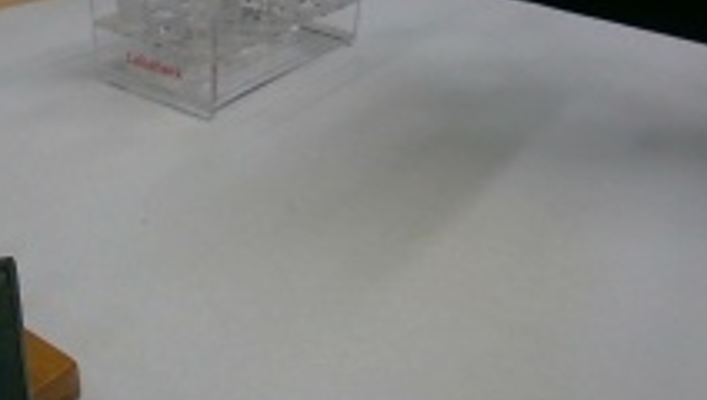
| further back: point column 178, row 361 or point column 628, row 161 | point column 628, row 161 |
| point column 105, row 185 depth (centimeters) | 30.8 |
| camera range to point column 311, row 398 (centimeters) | 21.8 |
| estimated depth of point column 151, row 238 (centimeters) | 27.9 |
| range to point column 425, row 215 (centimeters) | 31.7 |
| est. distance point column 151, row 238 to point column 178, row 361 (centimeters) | 7.0 |
